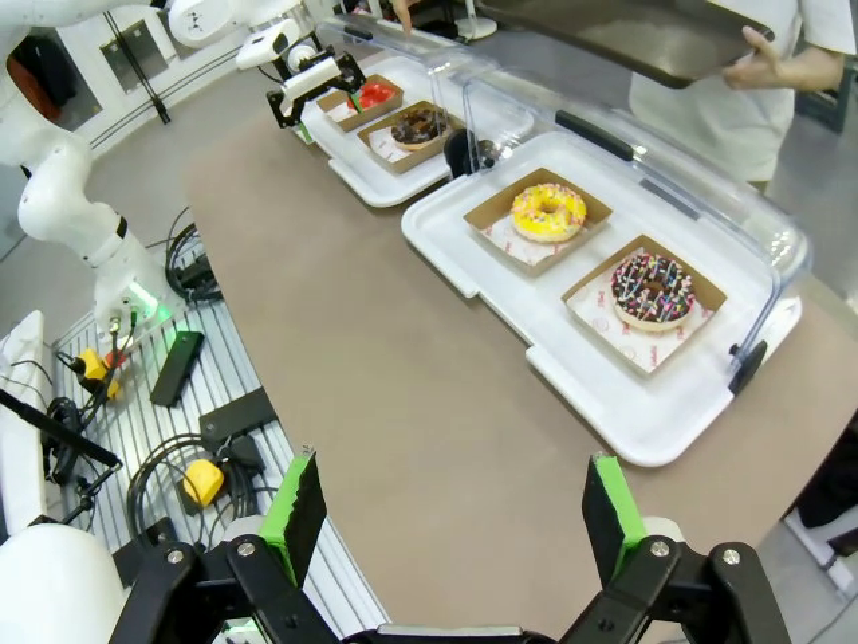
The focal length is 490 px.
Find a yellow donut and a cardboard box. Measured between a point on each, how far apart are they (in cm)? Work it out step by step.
Yellow donut: at (550, 213), depth ≈ 58.0 cm
Cardboard box: at (534, 258), depth ≈ 57.5 cm
Gap in the image plane ≈ 6.2 cm
Depth gap = 58.0 - 57.5 = 0.5 cm
Distance = √(gap in the image plane² + depth gap²) = √(6.2² + 0.5²) = 6.2 cm
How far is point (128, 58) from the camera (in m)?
3.063
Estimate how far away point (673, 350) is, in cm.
46.1
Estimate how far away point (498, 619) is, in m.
0.371
